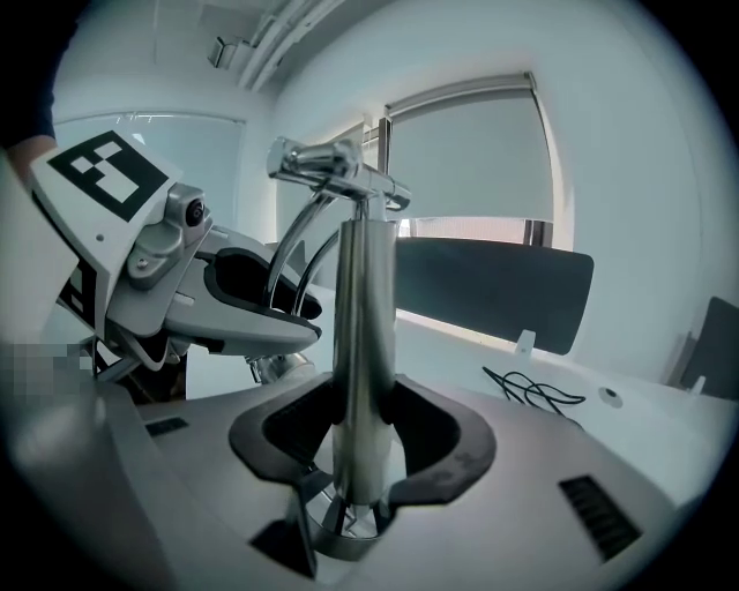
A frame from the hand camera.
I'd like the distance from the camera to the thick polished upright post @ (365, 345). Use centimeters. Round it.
7 cm
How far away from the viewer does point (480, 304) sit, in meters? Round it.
0.40 m
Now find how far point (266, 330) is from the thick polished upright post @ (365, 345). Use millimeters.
67 mm
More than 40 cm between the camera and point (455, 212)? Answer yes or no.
yes
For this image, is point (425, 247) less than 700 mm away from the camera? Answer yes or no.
yes
